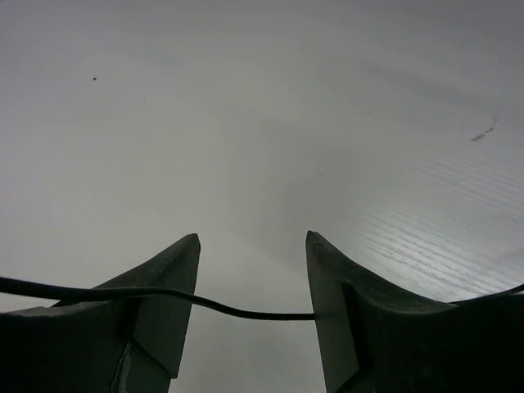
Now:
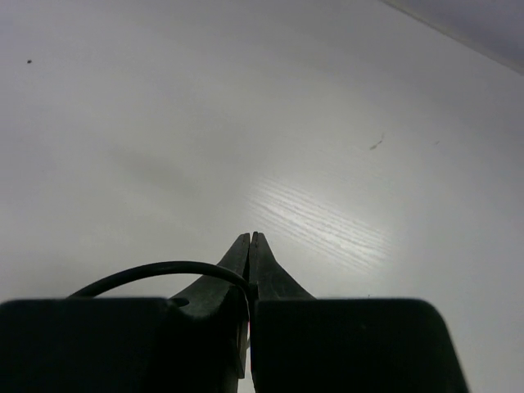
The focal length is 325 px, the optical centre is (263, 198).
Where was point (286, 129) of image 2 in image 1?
[345, 119]
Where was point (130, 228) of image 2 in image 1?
[151, 233]
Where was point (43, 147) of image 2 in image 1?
[94, 148]
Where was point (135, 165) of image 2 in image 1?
[167, 165]
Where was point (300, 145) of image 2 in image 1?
[363, 138]
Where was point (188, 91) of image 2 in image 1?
[232, 85]
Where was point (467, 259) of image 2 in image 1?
out of view
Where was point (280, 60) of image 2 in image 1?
[343, 40]
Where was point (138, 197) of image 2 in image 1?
[165, 199]
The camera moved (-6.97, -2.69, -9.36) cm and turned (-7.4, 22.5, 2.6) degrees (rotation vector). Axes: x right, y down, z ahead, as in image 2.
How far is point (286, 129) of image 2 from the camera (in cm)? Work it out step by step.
Match in image 1: (345, 119)
Lens distortion: small
With the camera's turn undone = (345, 119) rotated by (7.4, -22.5, -2.6) degrees = (211, 73)
Disparity in x = 211 - 286 = -75 px
Pixels from centre = 211 - 263 = -52 px
Depth = (focal length * move right - pixels from centre * move ahead) / disparity = (325 * (-6.97) - (-52) * (-9.36)) / (-75) = (-2265.25 - 486.72) / (-75) = -2751.97 / (-75) = 36.7 cm
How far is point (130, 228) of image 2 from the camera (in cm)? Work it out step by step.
Match in image 1: (151, 233)
Lens distortion: small
With the camera's turn undone = (151, 233) rotated by (7.4, -22.5, -2.6) degrees = (-22, 204)
Disparity in x = -22 - 130 = -152 px
Pixels from centre = -22 - 263 = -285 px
Depth = (focal length * move right - pixels from centre * move ahead) / disparity = (325 * (-6.97) - (-285) * (-9.36)) / (-152) = (-2265.25 - 2667.6) / (-152) = -4932.85 / (-152) = 32.5 cm
